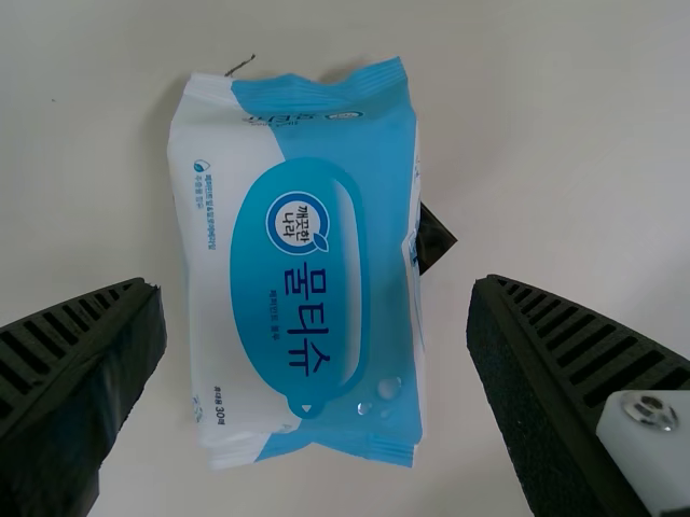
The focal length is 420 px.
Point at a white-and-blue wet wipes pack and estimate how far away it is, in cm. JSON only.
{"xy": [295, 169], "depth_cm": 12.6}
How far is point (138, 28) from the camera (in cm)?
16.4
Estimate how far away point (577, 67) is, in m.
0.169
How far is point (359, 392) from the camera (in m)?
0.138
